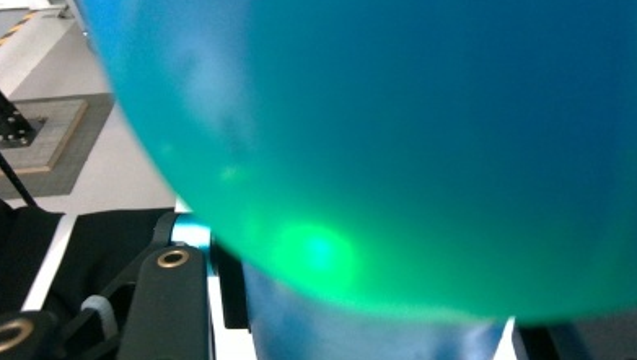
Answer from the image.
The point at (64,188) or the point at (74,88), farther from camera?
the point at (74,88)
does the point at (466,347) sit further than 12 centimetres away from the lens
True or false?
false
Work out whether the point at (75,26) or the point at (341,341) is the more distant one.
the point at (75,26)
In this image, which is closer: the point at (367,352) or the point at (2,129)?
the point at (367,352)
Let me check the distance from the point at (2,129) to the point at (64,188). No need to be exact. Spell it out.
fifty-four centimetres
